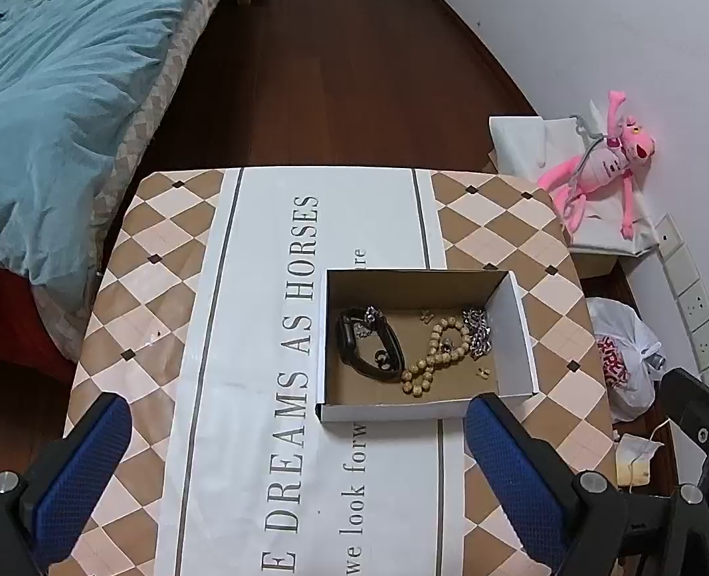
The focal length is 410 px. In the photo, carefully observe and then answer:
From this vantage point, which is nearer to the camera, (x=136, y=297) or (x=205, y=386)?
(x=205, y=386)

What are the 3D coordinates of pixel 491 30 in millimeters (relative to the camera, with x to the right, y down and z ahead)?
(617, -1063, 1405)

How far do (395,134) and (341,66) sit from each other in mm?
472

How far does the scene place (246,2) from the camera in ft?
5.929

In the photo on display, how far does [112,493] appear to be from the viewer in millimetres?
292

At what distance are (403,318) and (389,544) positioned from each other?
21.7 cm

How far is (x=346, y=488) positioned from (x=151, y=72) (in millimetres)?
697

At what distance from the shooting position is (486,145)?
1254 mm

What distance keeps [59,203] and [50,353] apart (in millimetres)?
264

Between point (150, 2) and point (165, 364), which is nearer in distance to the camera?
point (165, 364)

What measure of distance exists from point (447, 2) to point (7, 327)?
229.9cm

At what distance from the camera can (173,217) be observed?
1.497ft

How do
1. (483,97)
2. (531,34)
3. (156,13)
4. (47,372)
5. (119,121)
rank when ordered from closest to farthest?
(119,121) < (47,372) < (156,13) < (531,34) < (483,97)

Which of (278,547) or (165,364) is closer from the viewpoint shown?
(278,547)

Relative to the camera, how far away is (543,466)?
78 millimetres

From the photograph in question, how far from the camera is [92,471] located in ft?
0.246

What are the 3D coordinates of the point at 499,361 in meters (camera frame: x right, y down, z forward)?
(0.142, 0.071, 0.376)

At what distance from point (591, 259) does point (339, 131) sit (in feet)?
2.738

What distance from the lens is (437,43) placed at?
5.343 feet

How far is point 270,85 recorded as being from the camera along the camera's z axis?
136.1cm

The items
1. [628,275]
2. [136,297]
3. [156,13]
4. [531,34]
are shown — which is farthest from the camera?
[531,34]

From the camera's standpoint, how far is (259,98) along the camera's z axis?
131.5 cm

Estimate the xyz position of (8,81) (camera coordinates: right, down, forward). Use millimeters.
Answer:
(-644, -400, 491)
